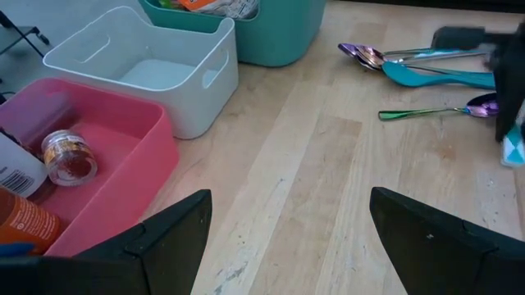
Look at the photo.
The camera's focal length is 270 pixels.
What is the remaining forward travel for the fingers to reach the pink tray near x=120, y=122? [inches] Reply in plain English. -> Roughly 7.7 in.
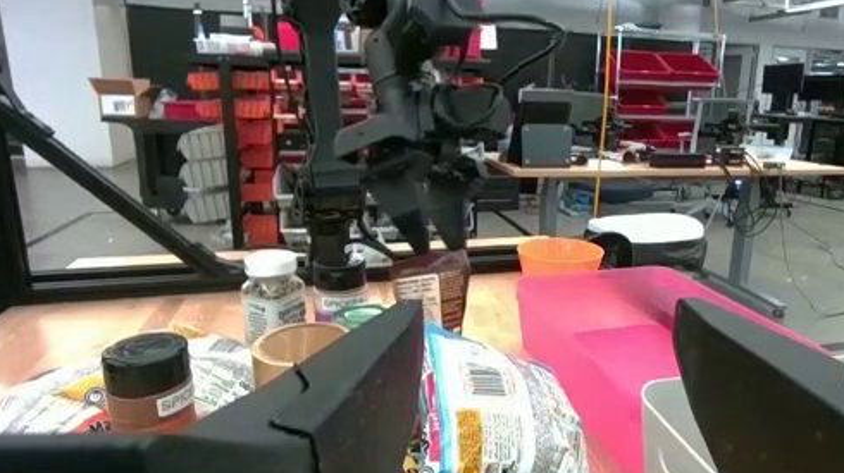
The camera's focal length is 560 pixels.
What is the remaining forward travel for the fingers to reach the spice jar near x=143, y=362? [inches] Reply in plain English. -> Roughly 6.7 in.
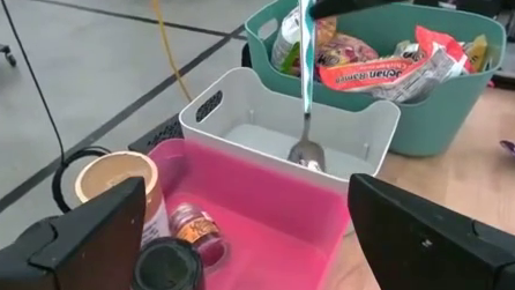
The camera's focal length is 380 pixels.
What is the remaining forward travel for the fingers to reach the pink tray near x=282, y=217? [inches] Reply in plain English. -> Roughly 7.7 in.
